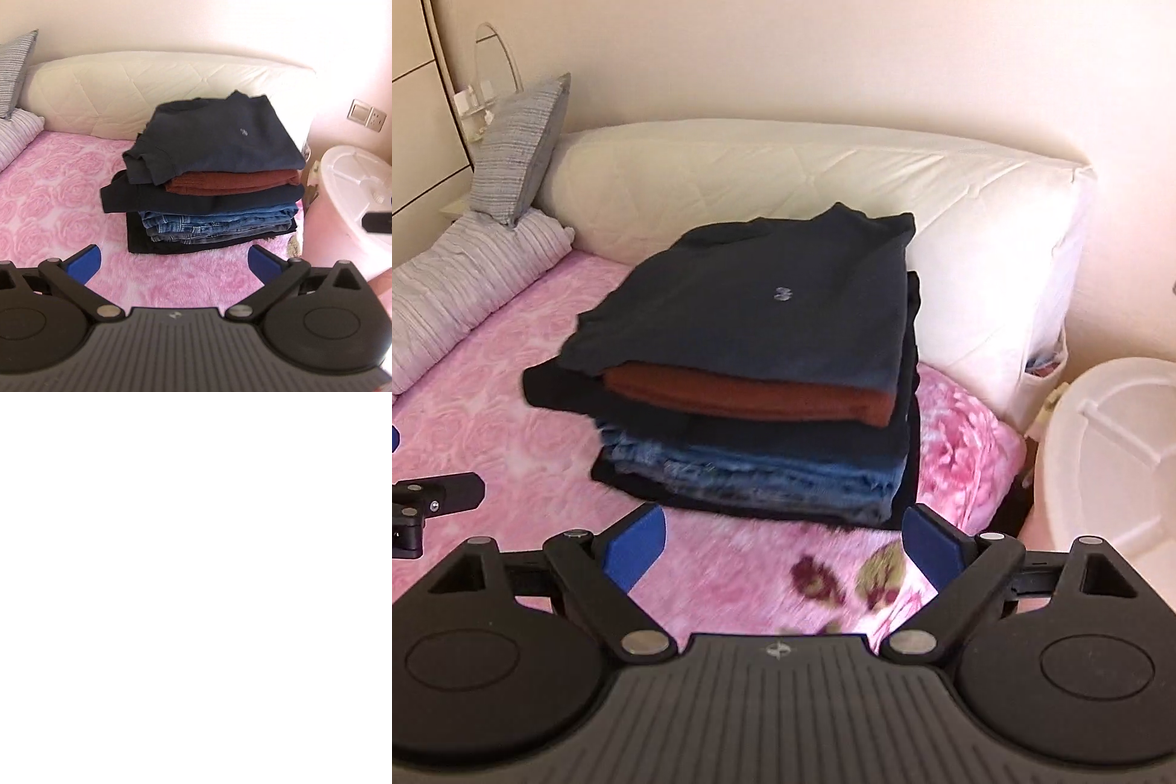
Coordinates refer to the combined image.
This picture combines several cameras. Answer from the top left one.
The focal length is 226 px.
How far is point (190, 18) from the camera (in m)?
0.559
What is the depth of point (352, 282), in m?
0.066
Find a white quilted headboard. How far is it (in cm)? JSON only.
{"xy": [149, 88], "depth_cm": 62.9}
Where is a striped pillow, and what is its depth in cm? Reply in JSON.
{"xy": [5, 81], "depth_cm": 62.3}
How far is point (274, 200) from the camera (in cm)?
35.8
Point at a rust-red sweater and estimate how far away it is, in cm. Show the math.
Pixel: (228, 182)
Edge pixels: (232, 173), (233, 194)
Apparent span = √((233 - 232)² + (194 - 173)²) = 21 px
True span ≈ 3.3 cm
Distance = focal length × true span / apparent span = 226 × 3.3 / 21 = 35.5 cm
